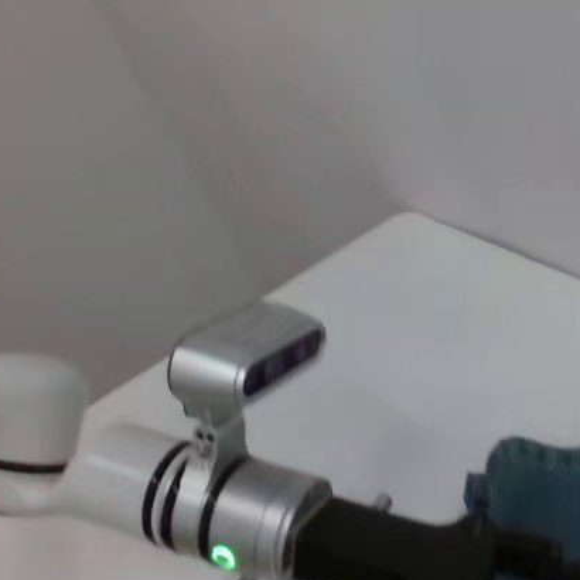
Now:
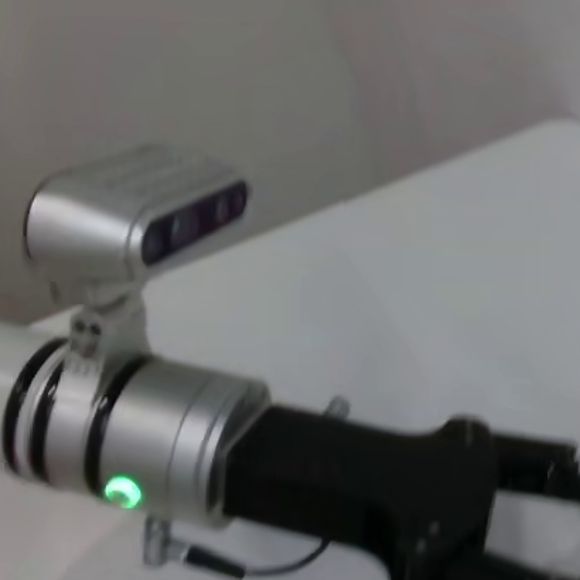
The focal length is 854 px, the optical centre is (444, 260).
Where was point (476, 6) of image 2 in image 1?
[322, 140]
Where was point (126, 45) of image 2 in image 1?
[25, 221]
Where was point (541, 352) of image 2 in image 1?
[417, 373]
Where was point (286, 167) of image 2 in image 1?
[184, 296]
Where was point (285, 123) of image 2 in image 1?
[176, 259]
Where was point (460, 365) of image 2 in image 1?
[364, 395]
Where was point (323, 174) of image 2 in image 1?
[218, 296]
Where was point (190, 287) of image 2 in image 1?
[146, 395]
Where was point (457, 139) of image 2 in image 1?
[330, 241]
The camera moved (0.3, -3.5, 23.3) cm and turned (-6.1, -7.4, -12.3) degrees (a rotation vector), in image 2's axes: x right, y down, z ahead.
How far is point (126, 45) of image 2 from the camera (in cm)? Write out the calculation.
Match in image 1: (25, 221)
Lens distortion: too large to triangulate
Depth ≈ 126.2 cm
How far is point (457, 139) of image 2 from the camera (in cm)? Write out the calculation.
Match in image 1: (330, 241)
Lens distortion: small
Without the rotation = (330, 241) rotated by (6.1, 7.4, 12.3) degrees = (456, 138)
Parallax in x = 456 - 457 = -1 px, too small to triangulate
Depth ≈ 104.9 cm
